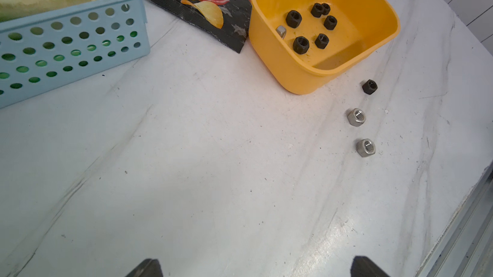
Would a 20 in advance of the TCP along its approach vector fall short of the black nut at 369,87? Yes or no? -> No.
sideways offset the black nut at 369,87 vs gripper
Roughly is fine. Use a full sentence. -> The TCP must translate sideways to align with the black nut at 369,87, by 21 cm right.
